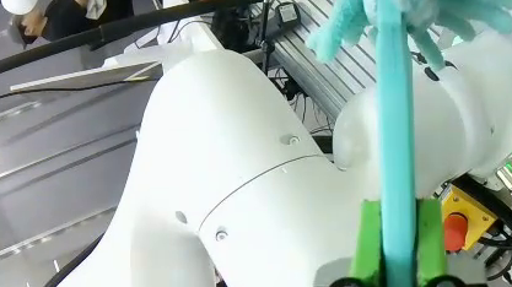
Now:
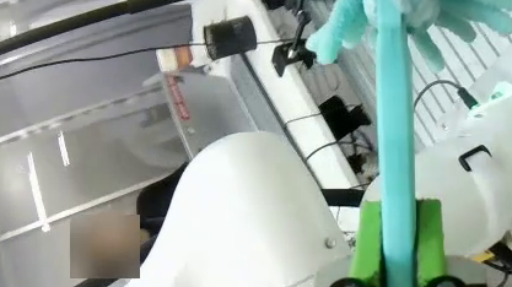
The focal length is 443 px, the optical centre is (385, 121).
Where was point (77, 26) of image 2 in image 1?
[55, 49]
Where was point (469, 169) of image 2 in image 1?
[432, 79]
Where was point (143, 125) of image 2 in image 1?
hidden
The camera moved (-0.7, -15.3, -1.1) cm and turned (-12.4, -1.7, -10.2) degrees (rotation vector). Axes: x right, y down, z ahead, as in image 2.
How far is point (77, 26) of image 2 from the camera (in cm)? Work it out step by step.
Same point in image 1: (55, 49)
Lens distortion: too large to triangulate
Depth by eye ~ 46.0 cm
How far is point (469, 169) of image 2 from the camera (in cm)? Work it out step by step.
Same point in image 1: (432, 79)
Lens distortion: small
Without the rotation = (432, 79) rotated by (12.4, 1.7, 10.2) degrees = (463, -10)
Parallax in y = -10 - 169 = -179 px
Pixels from centre = -10 - 121 = -131 px
Depth = (focal length * move down - pixels from centre * move ahead) / parallax = (443 * (-15.3) - (-131) * (-1.1)) / (-179) = (-6777.9 - 144.1) / (-179) = -6922 / (-179) = 38.7 cm
